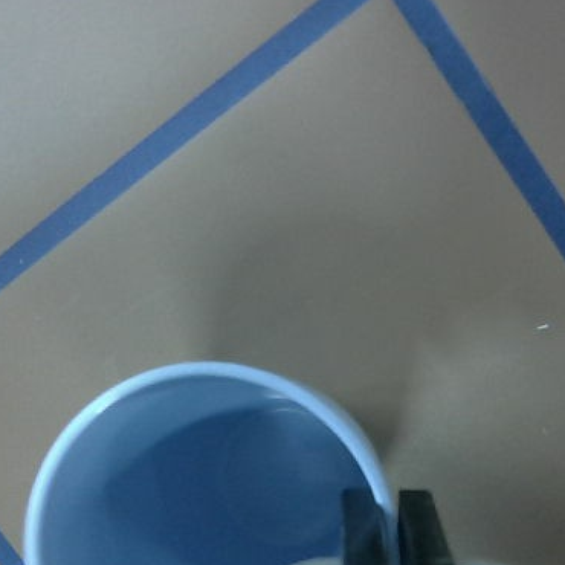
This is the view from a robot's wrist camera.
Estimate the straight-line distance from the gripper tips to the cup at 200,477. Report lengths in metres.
0.101
